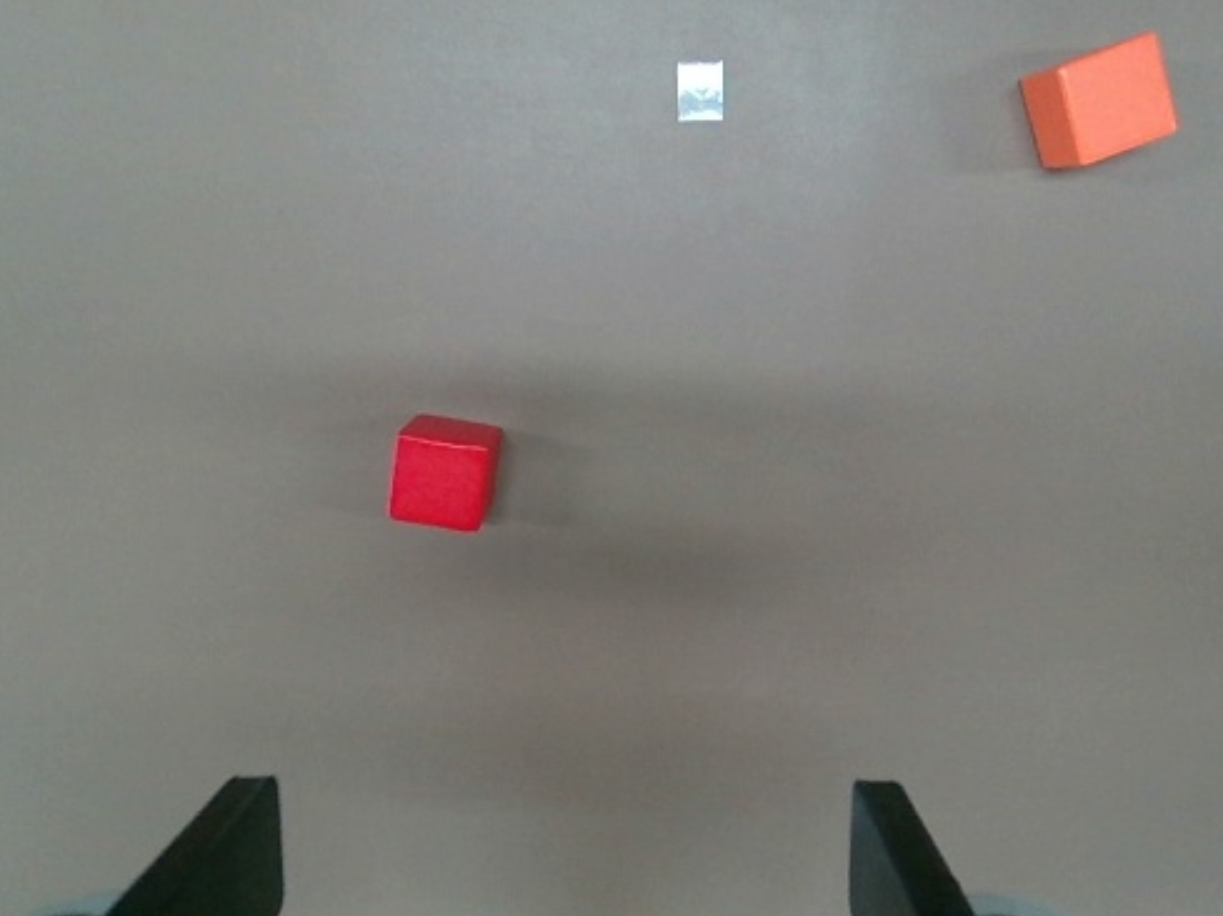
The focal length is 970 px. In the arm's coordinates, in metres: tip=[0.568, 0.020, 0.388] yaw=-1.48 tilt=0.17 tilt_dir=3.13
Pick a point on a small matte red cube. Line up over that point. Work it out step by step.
Small matte red cube: pixel (448, 456)
Spot straight below the gripper: (623, 369)
Offset right in the image ≈ -0.091 m
Offset up in the image ≈ -0.036 m
Image right, in the arm's axes = (cos(yaw), sin(yaw)) = (cos(-1.48), sin(-1.48)) = (0.091, -0.996)
Image up, in the arm's axes = (-sin(yaw), cos(yaw)) = (0.996, 0.091)
Move = offset right * image right + offset up * image up = -0.091 * (0.091, -0.996) + (-0.036) * (0.996, 0.091) = (-0.044, 0.087) m
Goal = tip + move = (0.568, 0.020) + (-0.044, 0.087) = (0.524, 0.107) m
Distance to move = sqrt((-0.044)^2 + 0.087^2) = 0.097 m
Lined up before the move (within 0.02 m)? 0.097 >= 0.02, so no
